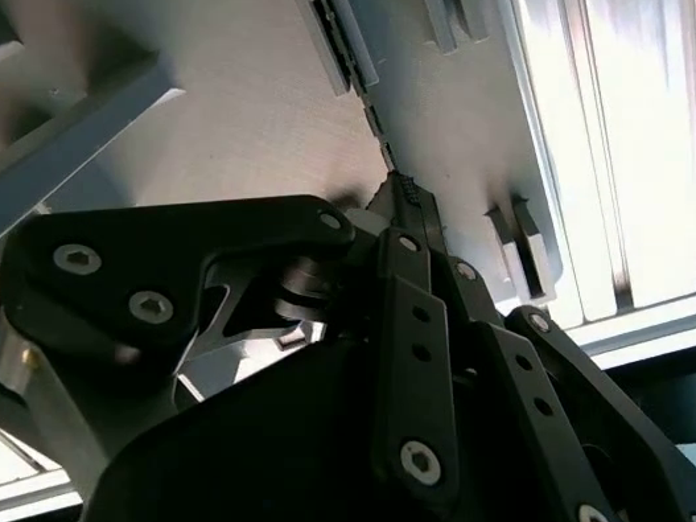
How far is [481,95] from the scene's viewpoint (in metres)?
0.189

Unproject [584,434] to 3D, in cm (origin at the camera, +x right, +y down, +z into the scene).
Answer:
(4.5, 3.3, 9.9)

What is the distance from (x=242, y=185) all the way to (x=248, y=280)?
0.380 ft

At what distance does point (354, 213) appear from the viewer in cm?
13.8

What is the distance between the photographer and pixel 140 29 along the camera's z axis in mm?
179

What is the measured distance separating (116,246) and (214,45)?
0.400 ft

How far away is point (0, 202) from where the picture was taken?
0.349 ft

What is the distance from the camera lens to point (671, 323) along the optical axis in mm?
255

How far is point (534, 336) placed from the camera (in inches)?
4.58

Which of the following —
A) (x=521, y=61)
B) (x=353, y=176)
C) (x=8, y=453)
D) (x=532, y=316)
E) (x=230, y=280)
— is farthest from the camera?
(x=8, y=453)

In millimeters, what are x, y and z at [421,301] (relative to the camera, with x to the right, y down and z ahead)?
(14, 8, 99)

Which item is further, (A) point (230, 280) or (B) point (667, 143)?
(B) point (667, 143)

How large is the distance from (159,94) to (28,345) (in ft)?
0.413

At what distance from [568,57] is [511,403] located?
149 millimetres

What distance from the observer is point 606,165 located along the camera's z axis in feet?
0.680

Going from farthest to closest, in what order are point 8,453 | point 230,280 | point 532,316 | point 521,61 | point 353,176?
point 8,453
point 353,176
point 521,61
point 532,316
point 230,280

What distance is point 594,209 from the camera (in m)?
0.220

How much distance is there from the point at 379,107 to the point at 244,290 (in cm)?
11.2

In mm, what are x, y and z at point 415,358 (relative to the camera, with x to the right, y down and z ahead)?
(11, 16, 84)

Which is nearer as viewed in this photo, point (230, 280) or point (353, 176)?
point (230, 280)

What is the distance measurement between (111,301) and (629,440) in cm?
9.1

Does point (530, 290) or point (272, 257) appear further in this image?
point (530, 290)

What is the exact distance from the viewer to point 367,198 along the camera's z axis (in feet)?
0.702
